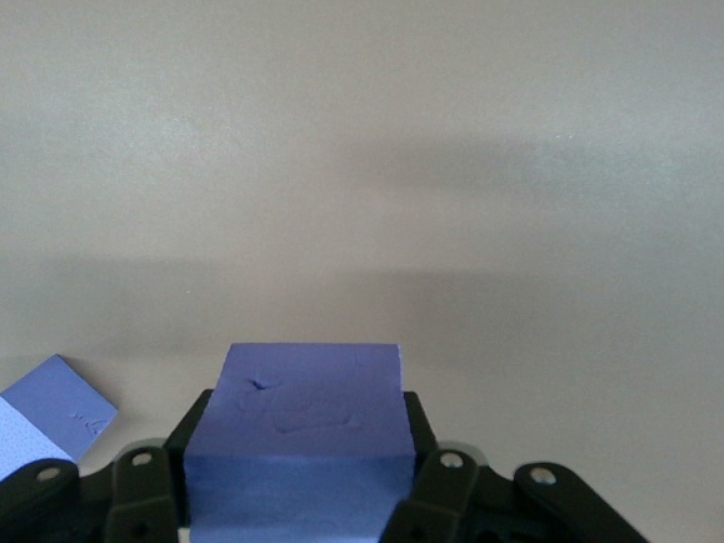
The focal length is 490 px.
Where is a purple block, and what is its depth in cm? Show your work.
Pixel: (300, 454)
Opposite edges: (189, 442), (412, 442)
Apparent size = 412 - 189 = 223 px
Actual size: about 5.5 cm
Depth = focal length * actual size / apparent size = 490 * 5.5 / 223 = 12.1 cm
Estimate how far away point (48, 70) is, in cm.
29.6
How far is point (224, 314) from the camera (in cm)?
32.9
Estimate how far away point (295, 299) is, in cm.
32.8
